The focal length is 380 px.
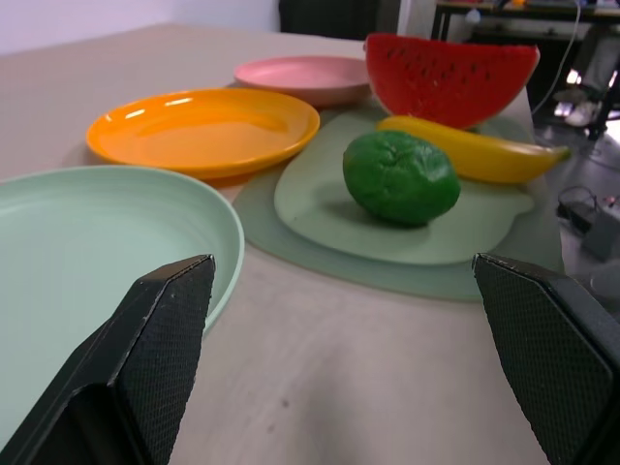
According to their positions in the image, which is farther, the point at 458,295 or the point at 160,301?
the point at 458,295

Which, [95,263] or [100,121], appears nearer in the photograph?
[95,263]

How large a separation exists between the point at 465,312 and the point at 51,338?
0.183 m

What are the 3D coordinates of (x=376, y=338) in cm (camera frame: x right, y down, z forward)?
(2.8, 4.5, 16.6)

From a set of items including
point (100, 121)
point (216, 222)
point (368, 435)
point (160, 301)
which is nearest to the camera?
point (160, 301)

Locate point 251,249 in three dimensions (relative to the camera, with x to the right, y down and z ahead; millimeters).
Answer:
(-34, 8, 215)

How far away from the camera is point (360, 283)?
0.633 ft

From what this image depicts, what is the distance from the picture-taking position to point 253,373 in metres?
0.151

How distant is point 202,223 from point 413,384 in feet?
0.454

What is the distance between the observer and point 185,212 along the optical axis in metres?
0.227

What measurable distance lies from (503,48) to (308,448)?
34.8cm

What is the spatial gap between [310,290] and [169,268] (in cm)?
11.2

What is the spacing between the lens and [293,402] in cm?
14.1

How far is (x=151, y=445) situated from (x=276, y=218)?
0.585 ft

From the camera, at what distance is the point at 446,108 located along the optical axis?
0.349 m

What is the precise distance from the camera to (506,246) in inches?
8.66

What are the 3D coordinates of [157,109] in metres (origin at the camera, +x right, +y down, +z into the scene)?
(-0.150, -0.123, 0.369)

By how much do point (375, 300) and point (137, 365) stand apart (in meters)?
0.138

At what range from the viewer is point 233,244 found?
0.610ft

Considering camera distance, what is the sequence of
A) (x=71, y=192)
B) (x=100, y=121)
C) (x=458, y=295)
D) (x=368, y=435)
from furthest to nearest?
(x=100, y=121)
(x=71, y=192)
(x=458, y=295)
(x=368, y=435)

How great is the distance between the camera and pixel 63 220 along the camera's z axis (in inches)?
8.86

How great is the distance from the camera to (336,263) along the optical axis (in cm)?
20.5

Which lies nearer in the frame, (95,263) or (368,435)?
(368,435)
